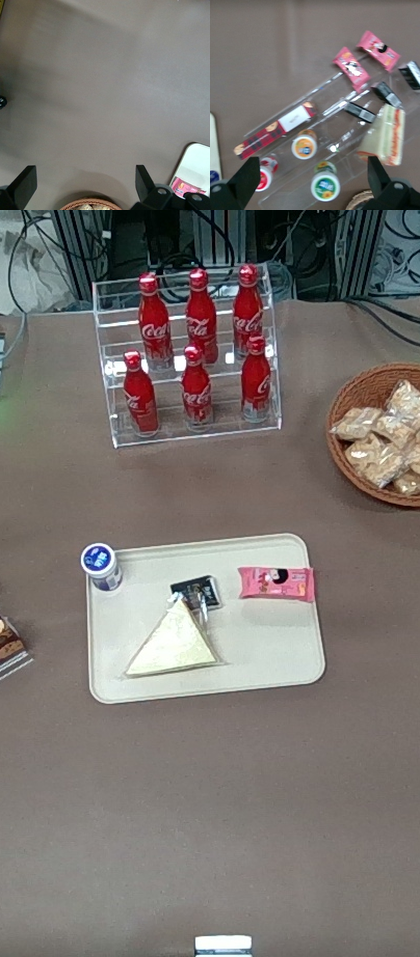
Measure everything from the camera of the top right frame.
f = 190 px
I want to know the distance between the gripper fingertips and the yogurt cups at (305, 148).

about 11.2 inches

